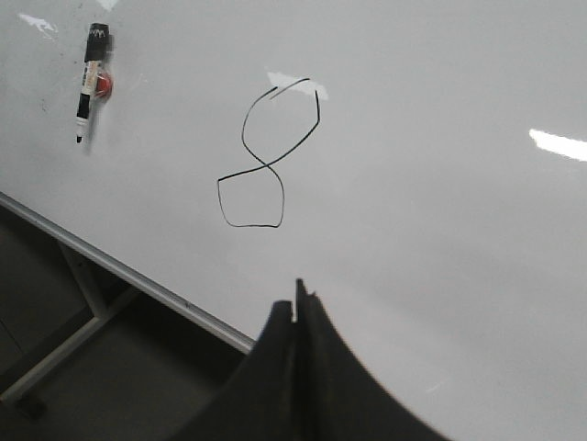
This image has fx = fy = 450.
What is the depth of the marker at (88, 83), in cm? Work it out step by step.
Physical span: about 15.0 cm
Endpoints: (77, 142), (101, 24)
Span in pixels = sqrt((101 - 77)^2 + (142 - 24)^2) = 120 px
Depth = focal length * physical span / span in pixels = 450 * 15.0 / 120 = 56.2 cm
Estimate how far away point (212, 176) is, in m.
0.48
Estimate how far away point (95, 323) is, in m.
1.26
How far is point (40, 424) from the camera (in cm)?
111.9
